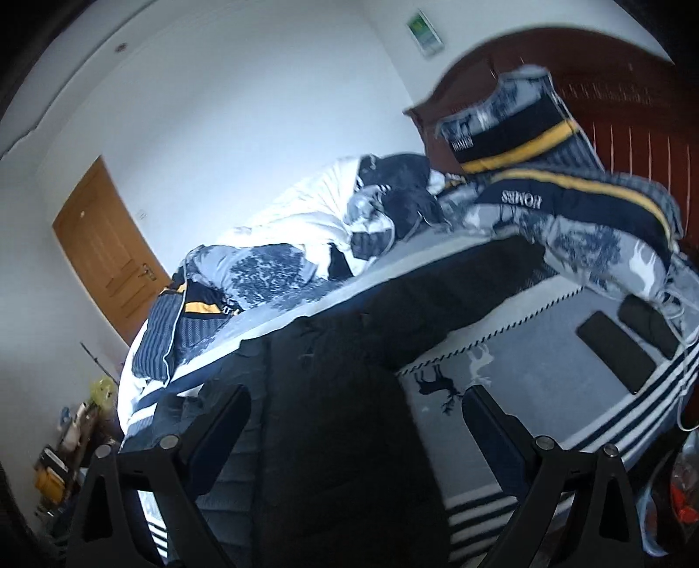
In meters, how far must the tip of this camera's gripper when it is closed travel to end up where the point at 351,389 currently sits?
0.318

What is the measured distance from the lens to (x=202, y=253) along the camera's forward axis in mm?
1046

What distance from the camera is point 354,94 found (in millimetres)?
1523

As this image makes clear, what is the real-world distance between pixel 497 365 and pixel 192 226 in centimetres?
214.3

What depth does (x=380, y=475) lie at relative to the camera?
30.3cm

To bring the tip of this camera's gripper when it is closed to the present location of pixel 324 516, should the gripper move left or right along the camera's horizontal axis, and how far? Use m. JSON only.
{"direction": "left", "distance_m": 0.039}

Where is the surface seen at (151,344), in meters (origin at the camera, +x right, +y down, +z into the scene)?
(-0.857, 0.153, 0.897)

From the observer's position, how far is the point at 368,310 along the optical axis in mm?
579

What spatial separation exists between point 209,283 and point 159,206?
50.20 inches

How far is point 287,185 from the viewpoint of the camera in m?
1.780

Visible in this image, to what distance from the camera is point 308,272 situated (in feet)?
3.004

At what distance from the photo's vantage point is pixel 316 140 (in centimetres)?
165.7

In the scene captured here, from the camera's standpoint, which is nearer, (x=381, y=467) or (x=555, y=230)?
(x=381, y=467)

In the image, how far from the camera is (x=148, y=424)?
699 millimetres

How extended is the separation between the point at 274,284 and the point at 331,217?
0.319 metres

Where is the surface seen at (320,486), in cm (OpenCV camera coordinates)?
(-4.6, 24.4, 31.0)

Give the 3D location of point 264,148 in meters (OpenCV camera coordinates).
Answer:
(-0.648, -1.149, 1.610)

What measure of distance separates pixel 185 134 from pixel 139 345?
155.0 centimetres

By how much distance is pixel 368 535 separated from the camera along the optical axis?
0.235m

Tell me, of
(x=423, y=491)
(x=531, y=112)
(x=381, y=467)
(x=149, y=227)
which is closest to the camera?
(x=423, y=491)

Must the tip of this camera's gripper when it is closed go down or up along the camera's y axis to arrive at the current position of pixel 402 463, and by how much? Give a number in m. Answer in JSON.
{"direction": "down", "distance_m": 0.168}

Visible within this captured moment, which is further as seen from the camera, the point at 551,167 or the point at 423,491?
the point at 551,167

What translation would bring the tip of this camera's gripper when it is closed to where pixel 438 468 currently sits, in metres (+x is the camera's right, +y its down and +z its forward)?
(0.111, 0.176, 0.169)

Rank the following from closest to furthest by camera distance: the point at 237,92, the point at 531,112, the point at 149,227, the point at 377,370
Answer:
the point at 377,370 → the point at 531,112 → the point at 237,92 → the point at 149,227

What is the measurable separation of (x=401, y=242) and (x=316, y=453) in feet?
2.361

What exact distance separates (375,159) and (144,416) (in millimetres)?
1389
